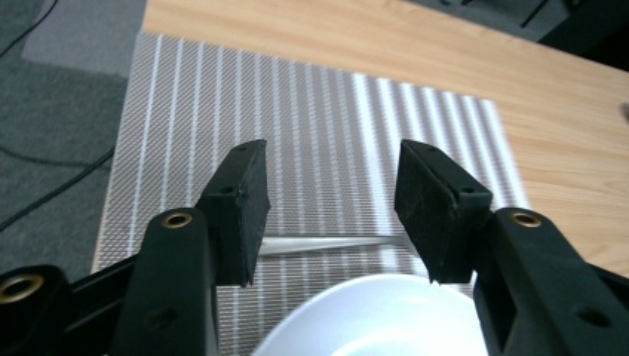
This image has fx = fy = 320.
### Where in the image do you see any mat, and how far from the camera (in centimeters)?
(297, 111), 22.4 centimeters

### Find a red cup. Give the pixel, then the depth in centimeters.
not found

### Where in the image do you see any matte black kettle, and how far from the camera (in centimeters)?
not in frame

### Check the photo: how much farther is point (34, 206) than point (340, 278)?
57.7 centimeters

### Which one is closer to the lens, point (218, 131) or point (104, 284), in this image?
point (104, 284)

